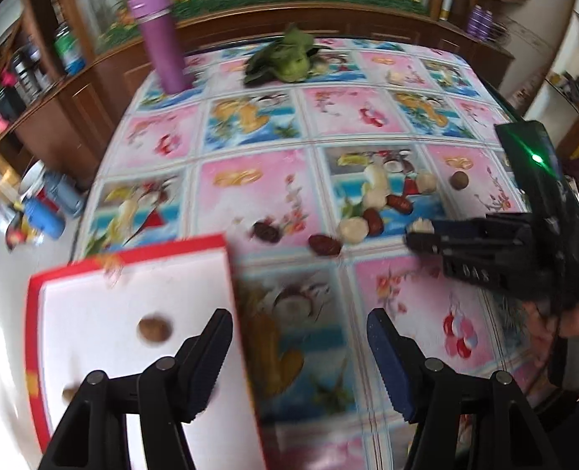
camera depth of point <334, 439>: 150 mm
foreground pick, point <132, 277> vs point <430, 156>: Point <132, 277>
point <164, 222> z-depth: 255 mm
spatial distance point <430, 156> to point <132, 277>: 372 mm
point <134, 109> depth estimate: 360 mm
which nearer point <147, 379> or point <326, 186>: Point <147, 379>
